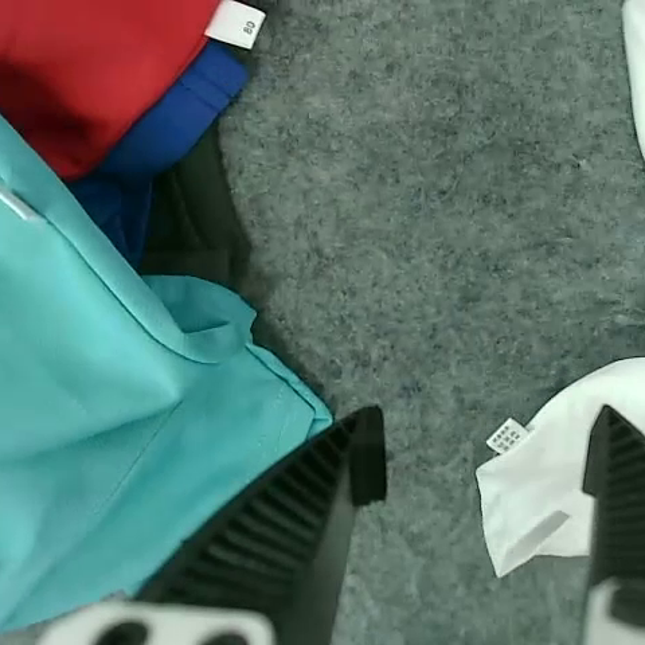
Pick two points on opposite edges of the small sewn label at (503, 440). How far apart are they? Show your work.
Real size ≈ 1.3 cm
Edge pixels: (494, 449), (519, 425)
Size in the image = √((519 - 494)² + (449 - 425)²) = 35 px
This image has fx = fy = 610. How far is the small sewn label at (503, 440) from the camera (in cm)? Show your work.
Depth = focal length × real size / size in the image = 610 × 1.3 / 35 = 22.7 cm
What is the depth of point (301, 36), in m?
0.21
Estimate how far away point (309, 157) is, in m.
0.22
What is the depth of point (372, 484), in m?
0.12
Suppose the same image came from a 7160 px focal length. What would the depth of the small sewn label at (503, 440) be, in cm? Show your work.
Depth = focal length × real size / size in the image = 7160 × 1.3 / 35 = 265.9 cm
